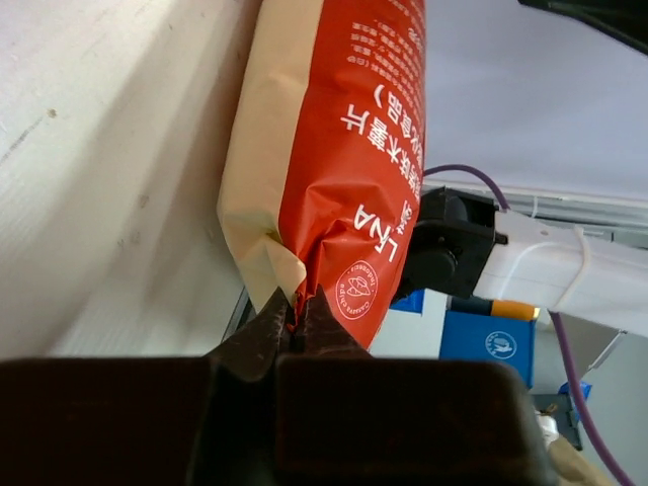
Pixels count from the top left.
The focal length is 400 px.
- point x=615, y=77 depth (from camera): 44.6 cm
- depth diff point x=38, y=189 - point x=106, y=466: 9.1 cm
- extra depth of point x=484, y=109 over point x=181, y=168: 35.3 cm
- 3D dist point x=181, y=168 to point x=333, y=21: 9.2 cm
- camera depth of point x=571, y=216: 66.3 cm
- point x=333, y=21 depth: 16.2 cm
